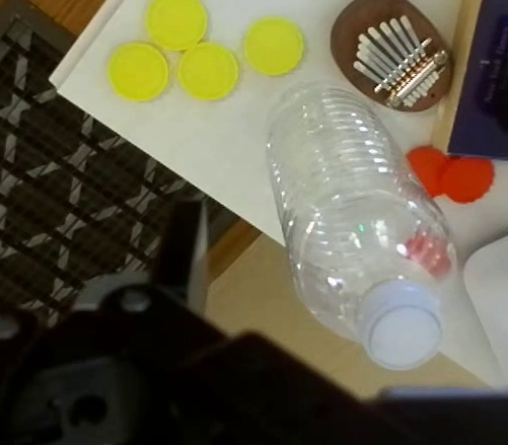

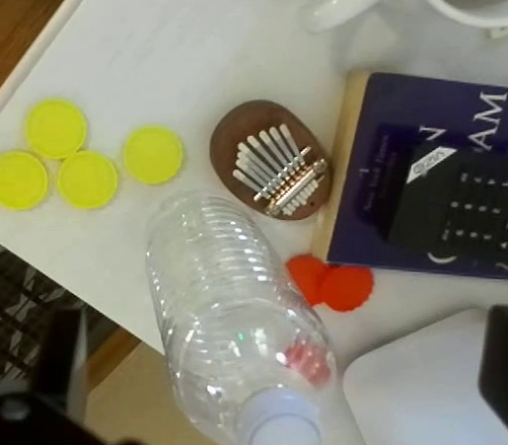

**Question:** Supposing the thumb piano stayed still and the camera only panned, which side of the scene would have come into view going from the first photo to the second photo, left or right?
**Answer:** right

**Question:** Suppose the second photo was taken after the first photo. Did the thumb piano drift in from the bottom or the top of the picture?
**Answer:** the top

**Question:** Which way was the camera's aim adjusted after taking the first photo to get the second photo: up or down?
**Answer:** up

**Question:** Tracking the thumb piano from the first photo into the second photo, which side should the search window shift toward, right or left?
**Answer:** left

